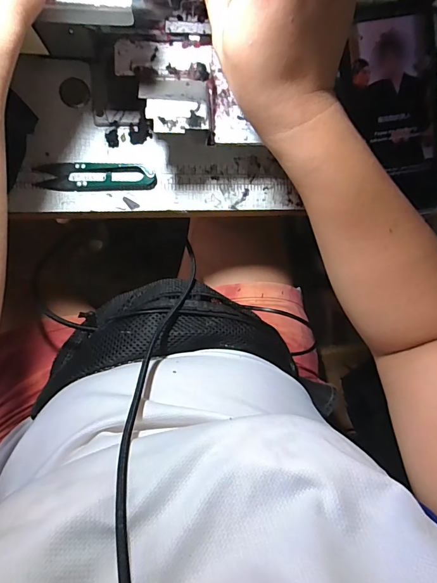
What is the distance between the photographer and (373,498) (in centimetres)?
19.4

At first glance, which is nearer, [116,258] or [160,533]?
[160,533]

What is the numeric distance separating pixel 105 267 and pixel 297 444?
2.886 feet

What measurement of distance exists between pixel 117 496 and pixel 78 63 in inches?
13.19

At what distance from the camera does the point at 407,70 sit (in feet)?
1.038

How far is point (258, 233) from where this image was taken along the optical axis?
19.45 inches

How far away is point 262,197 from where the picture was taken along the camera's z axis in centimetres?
35.4

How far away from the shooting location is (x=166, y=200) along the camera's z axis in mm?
343

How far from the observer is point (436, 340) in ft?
0.858

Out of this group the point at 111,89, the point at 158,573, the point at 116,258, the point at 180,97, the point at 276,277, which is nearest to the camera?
the point at 158,573

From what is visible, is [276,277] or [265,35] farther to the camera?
[276,277]

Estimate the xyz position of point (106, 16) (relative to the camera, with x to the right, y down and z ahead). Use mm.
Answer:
(-69, -169, 233)

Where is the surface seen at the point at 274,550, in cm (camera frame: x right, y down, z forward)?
(2.6, 12.2, 17.8)

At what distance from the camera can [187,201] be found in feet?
1.132

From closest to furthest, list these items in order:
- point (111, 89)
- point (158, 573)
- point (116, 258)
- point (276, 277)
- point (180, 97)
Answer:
point (158, 573)
point (180, 97)
point (111, 89)
point (276, 277)
point (116, 258)

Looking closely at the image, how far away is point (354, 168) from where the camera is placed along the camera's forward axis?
234 millimetres

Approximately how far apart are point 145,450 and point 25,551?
0.256ft

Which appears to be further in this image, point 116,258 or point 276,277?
point 116,258

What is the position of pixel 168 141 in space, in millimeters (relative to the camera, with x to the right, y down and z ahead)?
(-45, -135, 340)

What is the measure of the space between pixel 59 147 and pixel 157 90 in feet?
0.350

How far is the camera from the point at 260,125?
231 mm

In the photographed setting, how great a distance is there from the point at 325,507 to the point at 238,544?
4.7 cm

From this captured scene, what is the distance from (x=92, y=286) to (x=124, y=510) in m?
0.867
